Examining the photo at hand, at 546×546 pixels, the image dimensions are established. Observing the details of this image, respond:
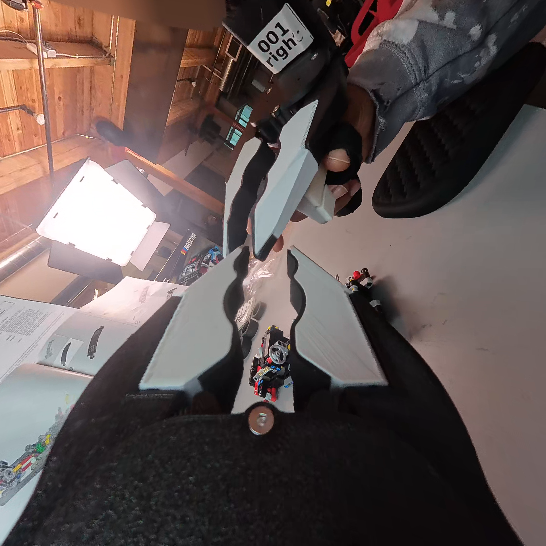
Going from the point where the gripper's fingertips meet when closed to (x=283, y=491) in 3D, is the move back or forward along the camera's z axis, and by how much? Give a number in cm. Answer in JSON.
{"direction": "back", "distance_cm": 11.1}

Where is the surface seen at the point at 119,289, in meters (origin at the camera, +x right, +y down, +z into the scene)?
(-0.378, 0.041, 0.562)

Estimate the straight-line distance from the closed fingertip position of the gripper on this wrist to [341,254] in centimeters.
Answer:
22.6

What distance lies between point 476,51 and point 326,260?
0.864 feet

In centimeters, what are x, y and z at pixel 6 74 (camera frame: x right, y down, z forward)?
(-272.6, -203.6, 234.8)

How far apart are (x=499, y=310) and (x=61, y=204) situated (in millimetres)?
747

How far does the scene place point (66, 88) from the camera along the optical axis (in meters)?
3.034

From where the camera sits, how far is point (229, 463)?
1.77 inches

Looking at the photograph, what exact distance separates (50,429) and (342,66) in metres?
0.575

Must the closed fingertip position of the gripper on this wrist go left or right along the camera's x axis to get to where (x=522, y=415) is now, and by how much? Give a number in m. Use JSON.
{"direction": "right", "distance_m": 0.129}

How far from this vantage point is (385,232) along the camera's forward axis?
0.936 feet

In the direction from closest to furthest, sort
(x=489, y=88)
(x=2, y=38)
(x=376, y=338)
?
(x=376, y=338) < (x=489, y=88) < (x=2, y=38)

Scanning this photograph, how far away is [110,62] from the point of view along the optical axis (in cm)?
310.1

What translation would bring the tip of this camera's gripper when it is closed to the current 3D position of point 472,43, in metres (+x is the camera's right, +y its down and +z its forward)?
(0.155, -0.165, 0.026)

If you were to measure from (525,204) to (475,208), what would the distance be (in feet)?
0.107

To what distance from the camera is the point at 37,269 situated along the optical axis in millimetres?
3099

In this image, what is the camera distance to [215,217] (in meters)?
4.109

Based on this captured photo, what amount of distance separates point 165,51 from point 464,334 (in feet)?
14.581

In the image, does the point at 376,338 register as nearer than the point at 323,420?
No

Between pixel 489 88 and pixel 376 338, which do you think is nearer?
pixel 376 338

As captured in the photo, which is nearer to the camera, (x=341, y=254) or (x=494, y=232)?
(x=494, y=232)

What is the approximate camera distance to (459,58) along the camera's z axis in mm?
187

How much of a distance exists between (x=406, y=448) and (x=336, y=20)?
4.135m

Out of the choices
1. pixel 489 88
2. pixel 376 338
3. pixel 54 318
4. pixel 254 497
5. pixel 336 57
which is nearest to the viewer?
pixel 254 497

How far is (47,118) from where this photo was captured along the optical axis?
8.215 feet

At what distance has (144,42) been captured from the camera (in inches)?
118.57

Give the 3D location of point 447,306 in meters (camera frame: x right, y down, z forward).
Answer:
(0.135, 0.026, 0.178)
